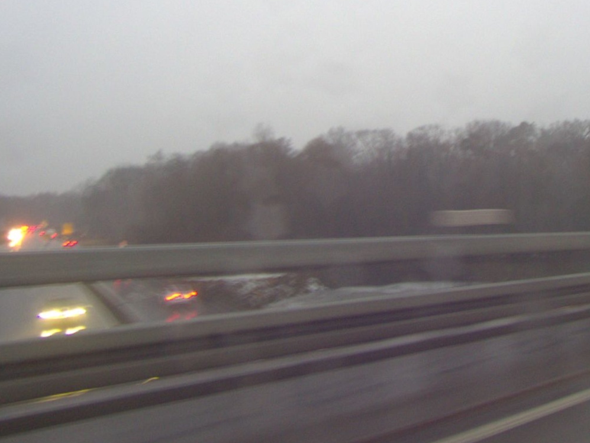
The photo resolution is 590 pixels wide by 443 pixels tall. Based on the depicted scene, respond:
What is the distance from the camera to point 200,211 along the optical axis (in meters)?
3.83

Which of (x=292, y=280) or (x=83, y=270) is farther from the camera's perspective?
(x=292, y=280)

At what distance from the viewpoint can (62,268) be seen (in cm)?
345

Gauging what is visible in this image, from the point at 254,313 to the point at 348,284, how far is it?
38855 mm

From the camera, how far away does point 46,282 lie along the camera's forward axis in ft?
11.1

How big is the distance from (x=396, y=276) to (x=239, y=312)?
3997 cm

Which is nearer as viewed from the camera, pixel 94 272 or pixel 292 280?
pixel 94 272

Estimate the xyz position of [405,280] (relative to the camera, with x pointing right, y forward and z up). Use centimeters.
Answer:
(123, 634, -62)

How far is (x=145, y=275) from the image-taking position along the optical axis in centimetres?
367

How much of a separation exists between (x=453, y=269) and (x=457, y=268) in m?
0.09

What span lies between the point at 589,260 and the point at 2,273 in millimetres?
7542

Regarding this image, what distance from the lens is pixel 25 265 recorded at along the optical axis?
337cm

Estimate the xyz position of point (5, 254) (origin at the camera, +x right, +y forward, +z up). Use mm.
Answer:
(-1500, 3324, -166)

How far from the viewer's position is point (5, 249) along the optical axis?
3437mm

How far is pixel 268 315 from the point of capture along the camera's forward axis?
4381cm

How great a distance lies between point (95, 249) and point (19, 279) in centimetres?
40

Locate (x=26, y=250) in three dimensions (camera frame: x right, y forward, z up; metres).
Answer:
(-1.41, 3.36, -0.15)

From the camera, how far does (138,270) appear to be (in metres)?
3.66

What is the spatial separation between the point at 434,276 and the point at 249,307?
42048 mm

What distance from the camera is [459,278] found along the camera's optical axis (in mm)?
6007
